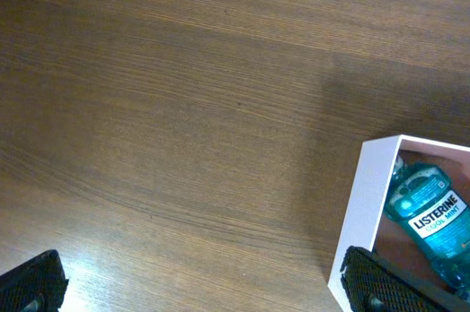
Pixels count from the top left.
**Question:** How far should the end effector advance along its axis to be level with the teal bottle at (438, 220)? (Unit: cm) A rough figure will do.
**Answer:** About 19cm.

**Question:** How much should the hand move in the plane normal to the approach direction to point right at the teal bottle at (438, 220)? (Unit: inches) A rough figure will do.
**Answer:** The gripper should go 10in right and 5in down.

